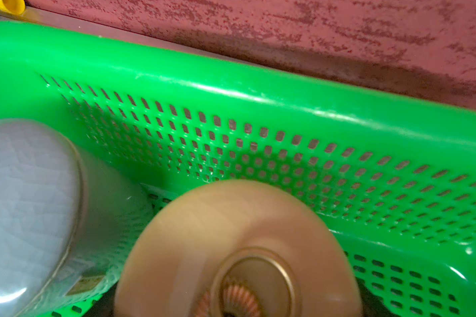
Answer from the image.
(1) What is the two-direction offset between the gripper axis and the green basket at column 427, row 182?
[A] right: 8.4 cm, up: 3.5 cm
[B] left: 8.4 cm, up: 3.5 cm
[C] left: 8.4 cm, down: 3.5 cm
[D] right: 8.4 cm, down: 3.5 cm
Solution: A
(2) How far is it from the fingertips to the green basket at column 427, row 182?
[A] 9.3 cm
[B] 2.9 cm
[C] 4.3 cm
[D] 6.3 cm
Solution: A
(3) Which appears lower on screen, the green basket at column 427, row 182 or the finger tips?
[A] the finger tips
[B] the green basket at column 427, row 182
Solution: A
